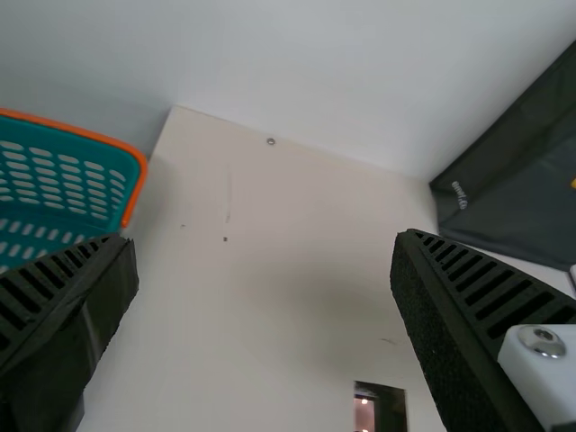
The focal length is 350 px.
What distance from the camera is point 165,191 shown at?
48.2cm

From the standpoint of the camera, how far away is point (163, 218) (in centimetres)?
46.0

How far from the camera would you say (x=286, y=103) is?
1.827 feet

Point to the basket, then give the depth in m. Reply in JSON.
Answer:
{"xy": [63, 189], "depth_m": 0.512}

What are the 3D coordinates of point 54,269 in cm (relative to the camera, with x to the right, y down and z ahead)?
(-6.1, 1.5, 9.1)

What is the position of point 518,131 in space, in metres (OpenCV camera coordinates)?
(0.325, -0.111, 0.489)

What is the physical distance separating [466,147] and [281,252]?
37.4cm

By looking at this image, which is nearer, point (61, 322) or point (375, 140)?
point (61, 322)

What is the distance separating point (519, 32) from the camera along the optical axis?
1.465ft

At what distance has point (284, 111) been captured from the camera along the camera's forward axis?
0.570 metres

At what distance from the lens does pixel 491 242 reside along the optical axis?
62.1 centimetres

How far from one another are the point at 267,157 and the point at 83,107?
326mm

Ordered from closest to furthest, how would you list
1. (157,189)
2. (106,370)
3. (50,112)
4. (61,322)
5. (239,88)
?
(61,322), (106,370), (157,189), (239,88), (50,112)

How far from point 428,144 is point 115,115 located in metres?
0.541

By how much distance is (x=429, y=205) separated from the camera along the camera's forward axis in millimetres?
640

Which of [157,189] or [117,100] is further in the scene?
[117,100]

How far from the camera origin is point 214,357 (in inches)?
15.28

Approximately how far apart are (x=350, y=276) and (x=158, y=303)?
10.20 inches
